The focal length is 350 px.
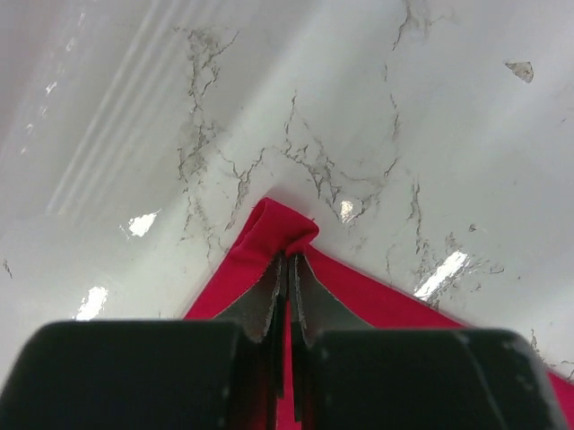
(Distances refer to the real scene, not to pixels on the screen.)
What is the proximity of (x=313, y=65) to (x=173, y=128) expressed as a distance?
0.057 metres

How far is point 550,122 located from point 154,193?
156 mm

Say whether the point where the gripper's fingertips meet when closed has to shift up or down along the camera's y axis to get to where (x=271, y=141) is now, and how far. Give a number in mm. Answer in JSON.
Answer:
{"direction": "up", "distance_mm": 47}

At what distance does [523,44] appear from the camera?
12.1cm

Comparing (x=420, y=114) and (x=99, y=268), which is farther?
(x=99, y=268)

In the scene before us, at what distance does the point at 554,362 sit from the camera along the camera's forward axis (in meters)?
0.177

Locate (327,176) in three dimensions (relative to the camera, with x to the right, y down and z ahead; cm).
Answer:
(1.4, -1.6, 13.9)

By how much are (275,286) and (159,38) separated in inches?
3.66

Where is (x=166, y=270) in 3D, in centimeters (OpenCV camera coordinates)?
(-5.6, 2.4, 15.5)

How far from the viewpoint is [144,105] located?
0.421 feet

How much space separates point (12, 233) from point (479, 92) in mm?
196

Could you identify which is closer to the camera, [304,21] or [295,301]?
[295,301]

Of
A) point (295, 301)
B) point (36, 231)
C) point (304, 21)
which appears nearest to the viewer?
point (295, 301)

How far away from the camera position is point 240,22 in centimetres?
11.8

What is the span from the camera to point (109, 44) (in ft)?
0.395

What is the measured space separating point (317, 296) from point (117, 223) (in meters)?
0.097

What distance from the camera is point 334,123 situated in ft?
0.431

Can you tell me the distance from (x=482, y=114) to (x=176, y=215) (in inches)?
4.96

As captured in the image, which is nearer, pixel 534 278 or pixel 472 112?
pixel 472 112

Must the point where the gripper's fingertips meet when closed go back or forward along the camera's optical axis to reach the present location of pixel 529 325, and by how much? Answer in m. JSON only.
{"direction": "forward", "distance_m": 0.019}

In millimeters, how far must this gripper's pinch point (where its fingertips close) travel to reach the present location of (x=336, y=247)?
22

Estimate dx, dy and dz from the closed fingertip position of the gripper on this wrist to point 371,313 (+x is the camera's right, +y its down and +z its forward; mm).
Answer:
(38, 25, 9)

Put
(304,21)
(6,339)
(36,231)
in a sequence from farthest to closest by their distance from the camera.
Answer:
1. (6,339)
2. (36,231)
3. (304,21)

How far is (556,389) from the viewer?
0.591 feet

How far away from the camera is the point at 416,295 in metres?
0.160

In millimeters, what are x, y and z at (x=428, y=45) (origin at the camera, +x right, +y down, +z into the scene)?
(47, -60, 121)

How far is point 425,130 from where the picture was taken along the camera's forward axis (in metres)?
0.132
